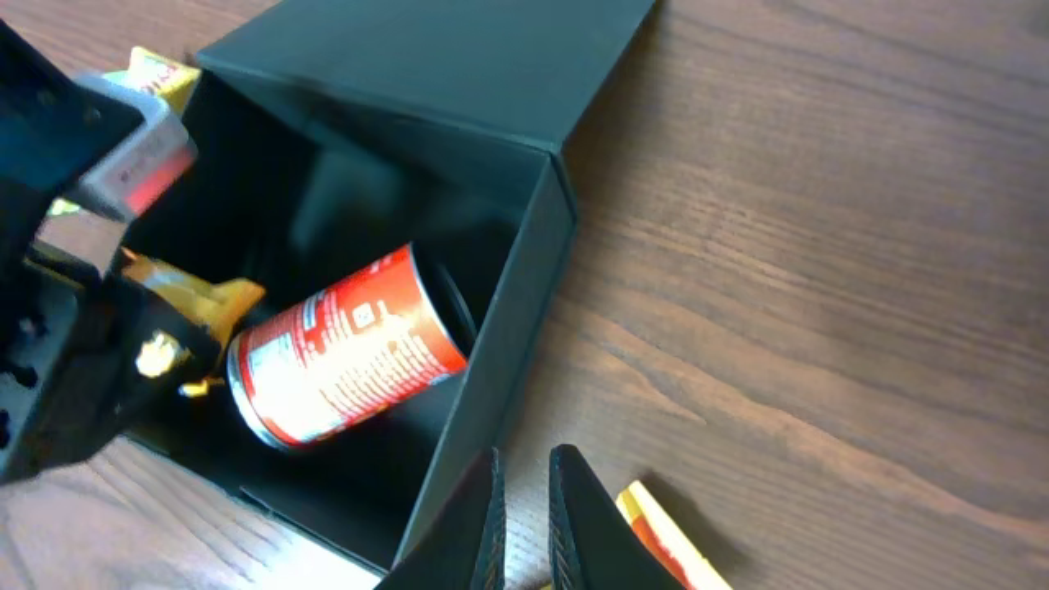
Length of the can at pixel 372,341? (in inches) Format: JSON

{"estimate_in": 4.5}

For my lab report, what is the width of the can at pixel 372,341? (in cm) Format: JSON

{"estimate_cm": 6.2}

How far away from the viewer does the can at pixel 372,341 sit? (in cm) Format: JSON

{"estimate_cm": 23.2}

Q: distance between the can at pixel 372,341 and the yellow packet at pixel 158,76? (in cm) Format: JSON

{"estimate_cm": 26.7}

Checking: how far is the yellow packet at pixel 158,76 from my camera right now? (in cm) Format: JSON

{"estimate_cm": 34.8}

